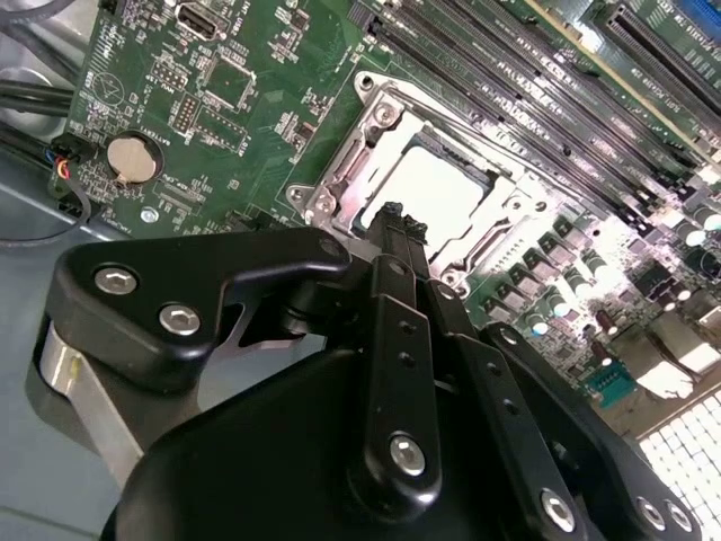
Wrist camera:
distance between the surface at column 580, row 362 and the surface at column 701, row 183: 11.5 cm
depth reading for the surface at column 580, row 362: 25.0 cm
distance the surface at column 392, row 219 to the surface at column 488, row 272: 8.2 cm
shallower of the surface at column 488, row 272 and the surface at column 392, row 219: the surface at column 392, row 219
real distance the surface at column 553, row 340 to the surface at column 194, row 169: 20.1 cm
